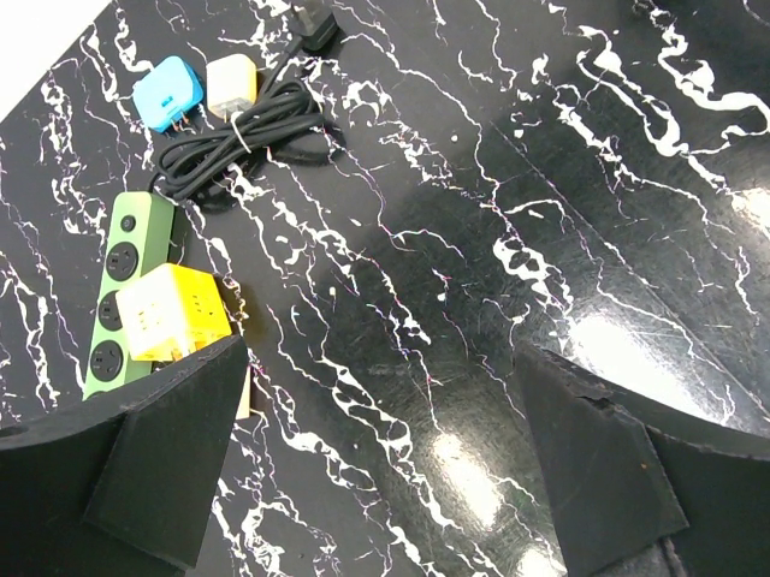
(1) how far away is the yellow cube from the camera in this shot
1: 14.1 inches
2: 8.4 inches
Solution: 1
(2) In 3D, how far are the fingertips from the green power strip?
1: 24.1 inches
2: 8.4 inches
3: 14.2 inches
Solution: 3
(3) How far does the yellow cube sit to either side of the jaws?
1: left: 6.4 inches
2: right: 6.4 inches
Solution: 1
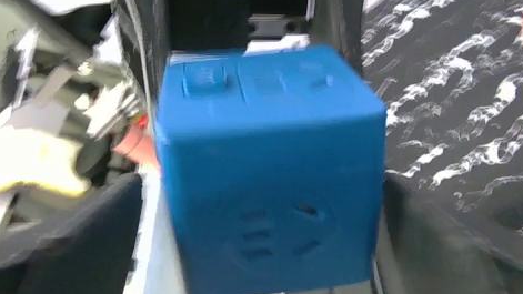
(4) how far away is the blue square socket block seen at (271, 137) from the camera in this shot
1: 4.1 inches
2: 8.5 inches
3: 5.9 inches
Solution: 1
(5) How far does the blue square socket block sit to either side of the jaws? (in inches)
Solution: right: 0.1 inches
